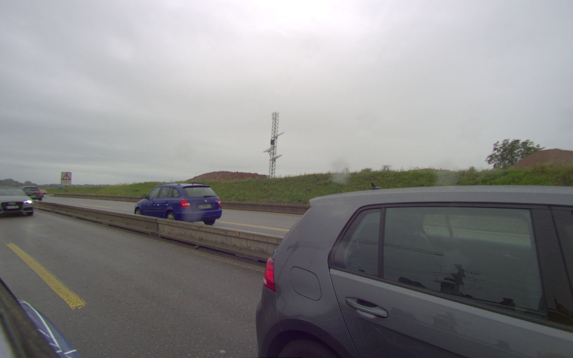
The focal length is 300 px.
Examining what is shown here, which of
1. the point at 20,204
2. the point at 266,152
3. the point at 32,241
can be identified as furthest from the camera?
the point at 266,152

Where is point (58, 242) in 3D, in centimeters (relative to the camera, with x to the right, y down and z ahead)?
(-573, 160, 761)

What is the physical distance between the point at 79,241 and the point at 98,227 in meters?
2.87

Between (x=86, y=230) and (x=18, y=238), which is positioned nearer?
(x=18, y=238)

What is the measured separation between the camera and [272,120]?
43823 mm

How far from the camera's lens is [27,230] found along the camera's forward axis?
9.83 m

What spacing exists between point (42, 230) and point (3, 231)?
3.39 feet

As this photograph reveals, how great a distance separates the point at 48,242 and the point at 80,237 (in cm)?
89

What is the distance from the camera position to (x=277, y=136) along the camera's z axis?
43789mm

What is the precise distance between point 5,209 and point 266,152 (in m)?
31.9

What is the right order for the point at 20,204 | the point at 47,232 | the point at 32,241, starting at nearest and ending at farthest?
the point at 32,241 → the point at 47,232 → the point at 20,204

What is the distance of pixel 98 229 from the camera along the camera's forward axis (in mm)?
9883

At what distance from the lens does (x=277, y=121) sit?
144 ft

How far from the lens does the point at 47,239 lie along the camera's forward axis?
318 inches

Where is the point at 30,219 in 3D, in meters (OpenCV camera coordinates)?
(-11.22, 1.79, 13.31)

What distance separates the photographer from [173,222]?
7855 millimetres

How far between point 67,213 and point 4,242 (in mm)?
8210

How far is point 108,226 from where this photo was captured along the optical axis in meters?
10.7

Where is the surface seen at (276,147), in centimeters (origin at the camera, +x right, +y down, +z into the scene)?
(-88, -437, 4351)

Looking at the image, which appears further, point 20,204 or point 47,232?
point 20,204

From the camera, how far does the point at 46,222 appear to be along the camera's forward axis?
39.3 feet

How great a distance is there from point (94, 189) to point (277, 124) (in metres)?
39.3
